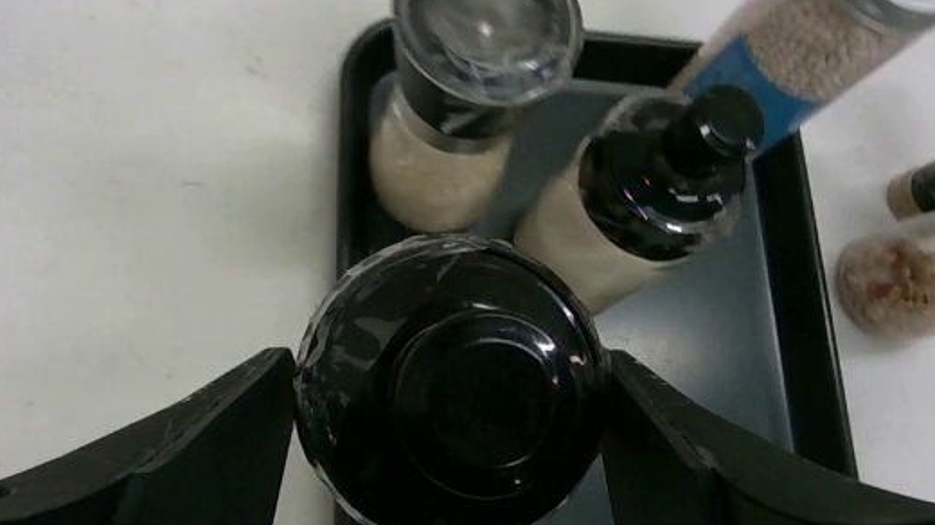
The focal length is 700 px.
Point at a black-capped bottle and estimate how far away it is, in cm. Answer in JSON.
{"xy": [650, 189], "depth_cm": 23.9}
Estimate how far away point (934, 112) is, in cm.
42.6
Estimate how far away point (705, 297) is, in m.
0.360
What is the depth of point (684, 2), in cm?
40.7
